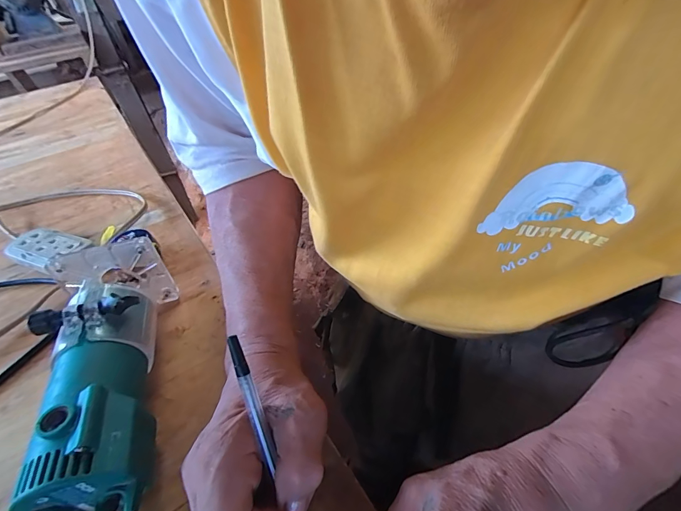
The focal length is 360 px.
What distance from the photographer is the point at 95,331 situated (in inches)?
11.90

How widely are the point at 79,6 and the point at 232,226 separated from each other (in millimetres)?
1591

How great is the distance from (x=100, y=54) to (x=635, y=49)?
183.7 cm

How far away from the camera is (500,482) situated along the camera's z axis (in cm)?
18.4

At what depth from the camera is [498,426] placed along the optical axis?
48.0 centimetres

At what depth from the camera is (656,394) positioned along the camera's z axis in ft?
0.627

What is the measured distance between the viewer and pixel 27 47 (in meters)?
1.403

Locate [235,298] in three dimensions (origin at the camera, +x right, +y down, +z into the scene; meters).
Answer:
(-0.083, 0.034, 0.294)

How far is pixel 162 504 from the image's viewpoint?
259 millimetres

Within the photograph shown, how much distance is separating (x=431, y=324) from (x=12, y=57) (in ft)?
5.992

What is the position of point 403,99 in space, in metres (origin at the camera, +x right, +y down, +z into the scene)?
(0.026, -0.062, 0.146)

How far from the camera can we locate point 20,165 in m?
0.773

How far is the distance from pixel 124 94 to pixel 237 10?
1.745 meters

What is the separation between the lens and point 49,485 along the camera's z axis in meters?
0.215

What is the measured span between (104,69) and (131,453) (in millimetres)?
1718

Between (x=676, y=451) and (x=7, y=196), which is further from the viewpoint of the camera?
(x=7, y=196)

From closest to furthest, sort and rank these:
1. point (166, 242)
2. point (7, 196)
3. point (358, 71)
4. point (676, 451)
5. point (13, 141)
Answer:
point (358, 71), point (676, 451), point (166, 242), point (7, 196), point (13, 141)

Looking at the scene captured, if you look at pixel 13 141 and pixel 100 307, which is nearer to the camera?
pixel 100 307

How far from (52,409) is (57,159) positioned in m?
0.714

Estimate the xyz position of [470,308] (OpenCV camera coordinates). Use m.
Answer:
(0.091, 0.037, 0.247)

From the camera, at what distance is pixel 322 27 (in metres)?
0.140

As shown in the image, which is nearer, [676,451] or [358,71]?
[358,71]

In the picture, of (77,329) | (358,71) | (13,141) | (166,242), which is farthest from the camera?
(13,141)
